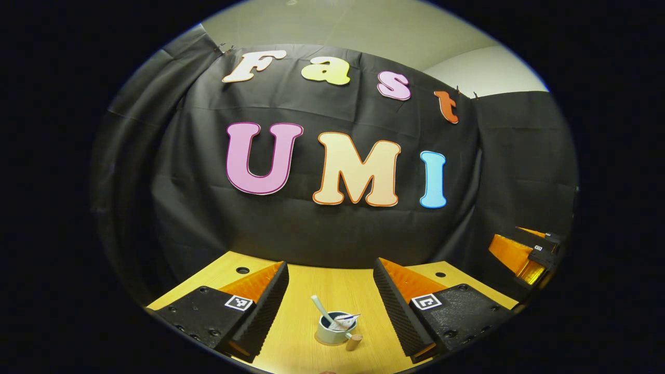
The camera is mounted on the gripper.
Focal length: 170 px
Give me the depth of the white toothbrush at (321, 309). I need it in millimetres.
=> 245
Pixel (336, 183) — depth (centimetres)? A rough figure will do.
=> 60
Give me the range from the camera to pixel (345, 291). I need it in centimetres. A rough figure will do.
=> 46
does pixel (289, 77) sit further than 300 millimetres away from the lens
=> Yes
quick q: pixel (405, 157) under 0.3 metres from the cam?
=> No
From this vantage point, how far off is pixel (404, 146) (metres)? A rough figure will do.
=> 0.64
